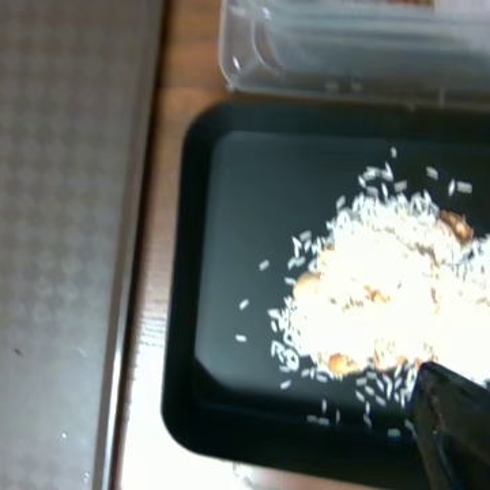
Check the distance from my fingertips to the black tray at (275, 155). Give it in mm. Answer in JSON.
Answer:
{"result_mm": 184}
